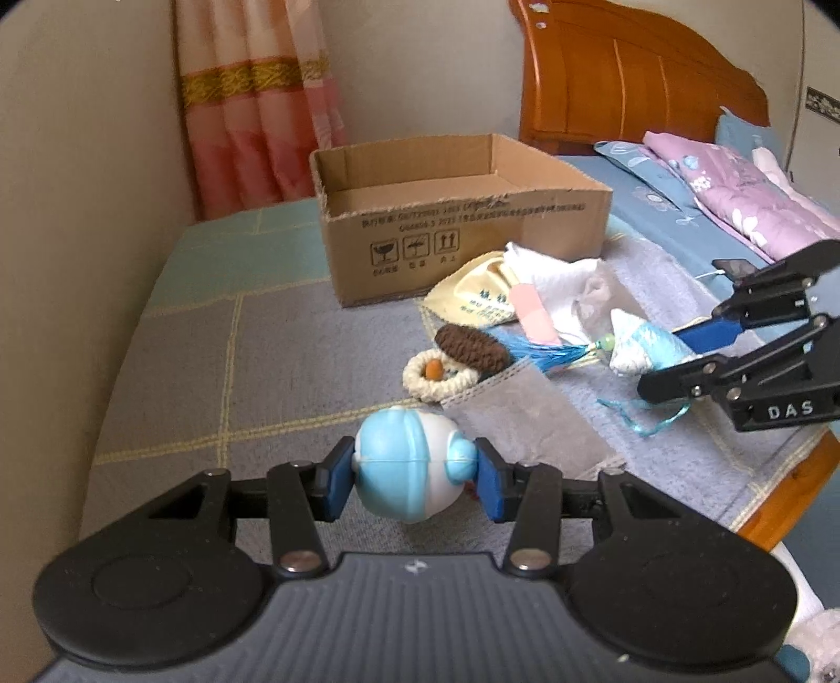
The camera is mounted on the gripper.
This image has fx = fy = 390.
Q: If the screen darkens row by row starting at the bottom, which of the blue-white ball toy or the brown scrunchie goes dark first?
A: the blue-white ball toy
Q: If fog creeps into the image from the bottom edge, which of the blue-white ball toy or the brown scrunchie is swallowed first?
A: the blue-white ball toy
